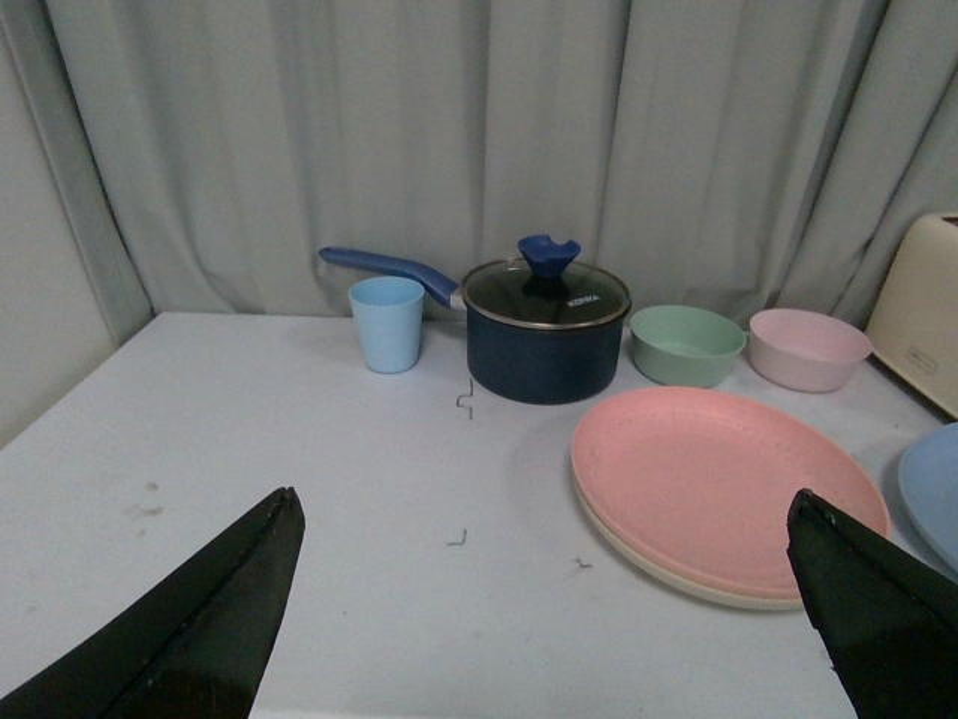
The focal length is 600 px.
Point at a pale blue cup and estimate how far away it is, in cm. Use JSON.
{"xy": [386, 303], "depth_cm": 63.3}
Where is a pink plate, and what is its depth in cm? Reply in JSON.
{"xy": [690, 475], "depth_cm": 48.2}
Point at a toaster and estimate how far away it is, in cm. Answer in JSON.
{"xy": [913, 325], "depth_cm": 60.5}
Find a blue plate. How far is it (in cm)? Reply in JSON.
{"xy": [930, 463], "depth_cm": 49.6}
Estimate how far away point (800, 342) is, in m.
0.674
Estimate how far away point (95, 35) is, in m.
0.537
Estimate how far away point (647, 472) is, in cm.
48.4
